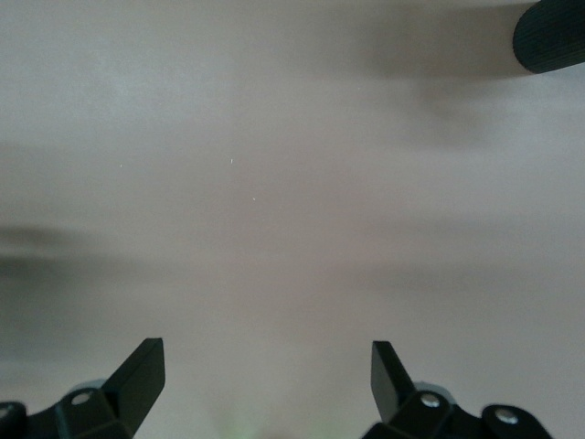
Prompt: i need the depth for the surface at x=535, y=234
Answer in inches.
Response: 22.4

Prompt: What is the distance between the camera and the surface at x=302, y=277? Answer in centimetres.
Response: 58.8

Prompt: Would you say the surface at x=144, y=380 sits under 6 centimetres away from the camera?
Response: no

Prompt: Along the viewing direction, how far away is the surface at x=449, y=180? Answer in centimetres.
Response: 55.1

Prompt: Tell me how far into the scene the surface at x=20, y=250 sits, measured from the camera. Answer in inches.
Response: 22.8

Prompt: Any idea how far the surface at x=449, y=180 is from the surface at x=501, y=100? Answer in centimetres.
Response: 13.8

